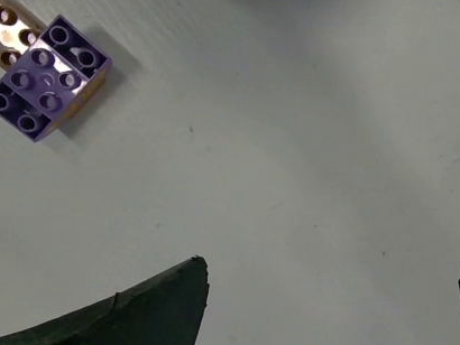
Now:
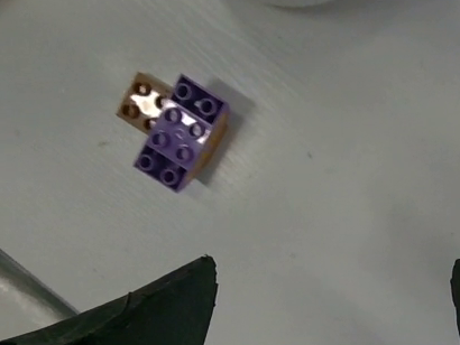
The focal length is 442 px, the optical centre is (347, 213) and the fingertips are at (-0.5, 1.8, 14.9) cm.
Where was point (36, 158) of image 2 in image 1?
out of view
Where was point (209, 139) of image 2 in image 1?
[82, 91]
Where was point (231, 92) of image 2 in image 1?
[115, 46]
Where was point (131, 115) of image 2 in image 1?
out of view
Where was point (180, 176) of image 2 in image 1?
[41, 125]
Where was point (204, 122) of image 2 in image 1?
[80, 74]
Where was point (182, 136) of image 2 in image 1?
[50, 82]
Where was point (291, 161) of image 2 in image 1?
[170, 131]
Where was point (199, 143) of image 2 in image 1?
[70, 95]
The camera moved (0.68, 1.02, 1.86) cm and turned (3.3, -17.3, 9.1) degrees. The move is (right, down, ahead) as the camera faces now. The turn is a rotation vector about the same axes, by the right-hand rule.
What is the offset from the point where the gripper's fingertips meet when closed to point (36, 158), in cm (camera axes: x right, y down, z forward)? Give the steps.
Match in image 1: out of view, so can't triangulate
Depth by eye: about 29.3 cm
Right of the camera: about -20.9 cm
Down from the camera: about -3.7 cm
Offset = (right, down, depth) - fingertips = (-20.9, -3.7, 29.3) - (-0.5, 1.8, 14.9) = (-20.4, -5.5, 14.4) cm
Between the fingers? no
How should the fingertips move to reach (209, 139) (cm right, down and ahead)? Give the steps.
Match in image 1: (82, 91)
Lens distortion: small, but there's too little parallax to triangulate reliably
Depth by eye: about 26.4 cm
Right of the camera = (x - centre x) * depth / focal length = (209 - 347) * 26.4 / 442 = -8.2 cm
Down from the camera = (y - centre y) * depth / focal length = (139 - 213) * 26.4 / 442 = -4.4 cm
Offset = (right, down, depth) - fingertips = (-8.2, -4.4, 26.4) - (-0.5, 1.8, 14.9) = (-7.7, -6.2, 11.5) cm
Between the fingers? no
